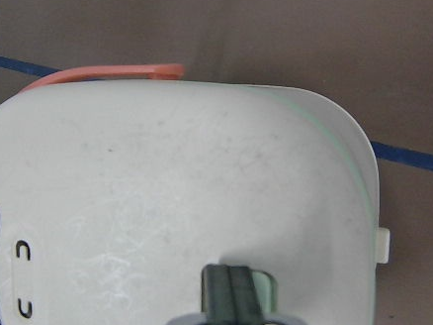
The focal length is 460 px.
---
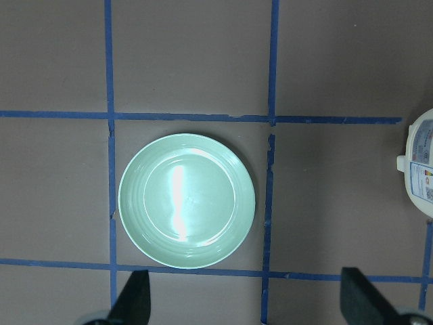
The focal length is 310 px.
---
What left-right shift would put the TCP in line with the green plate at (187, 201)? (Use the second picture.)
Around 60 millimeters to the left.
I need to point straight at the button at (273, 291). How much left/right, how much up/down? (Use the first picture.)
Roughly 15 millimeters to the right and 2 millimeters up.
